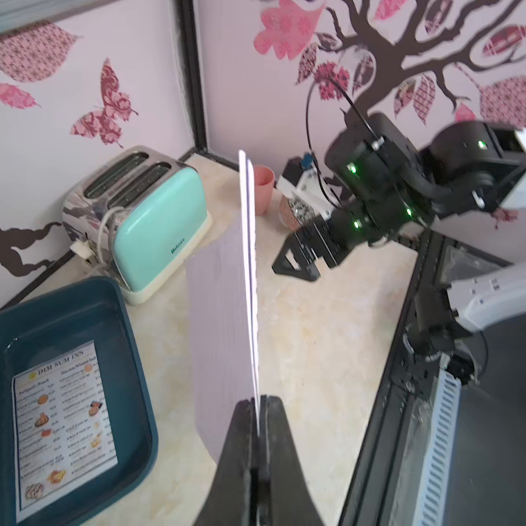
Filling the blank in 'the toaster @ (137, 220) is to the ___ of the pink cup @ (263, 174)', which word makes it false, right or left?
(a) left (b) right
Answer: (b) right
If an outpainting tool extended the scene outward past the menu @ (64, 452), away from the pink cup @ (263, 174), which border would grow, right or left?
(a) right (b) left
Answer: (b) left
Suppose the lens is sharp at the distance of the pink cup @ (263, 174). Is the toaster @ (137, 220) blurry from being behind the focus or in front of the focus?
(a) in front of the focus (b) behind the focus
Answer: (a) in front of the focus
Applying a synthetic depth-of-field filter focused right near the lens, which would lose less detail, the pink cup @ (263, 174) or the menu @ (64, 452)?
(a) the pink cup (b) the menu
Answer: (b) the menu
